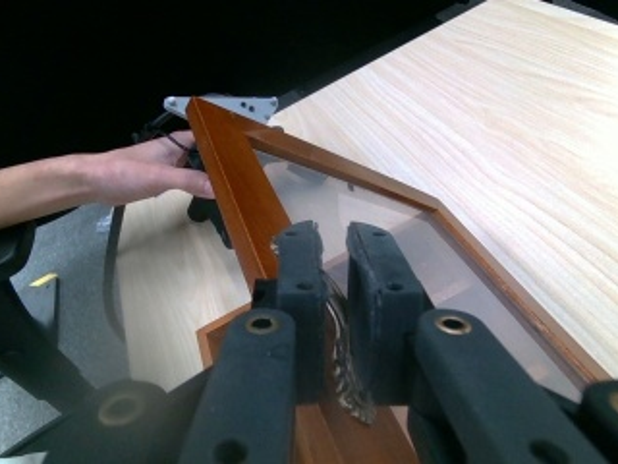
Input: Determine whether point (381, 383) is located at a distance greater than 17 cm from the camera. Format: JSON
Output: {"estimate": false}
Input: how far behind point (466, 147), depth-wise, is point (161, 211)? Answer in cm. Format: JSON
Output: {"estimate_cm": 7.9}
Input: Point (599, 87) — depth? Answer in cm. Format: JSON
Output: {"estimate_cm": 41.5}
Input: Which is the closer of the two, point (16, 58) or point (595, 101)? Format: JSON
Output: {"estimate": "point (595, 101)"}
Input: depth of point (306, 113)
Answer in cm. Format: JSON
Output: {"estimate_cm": 53.5}
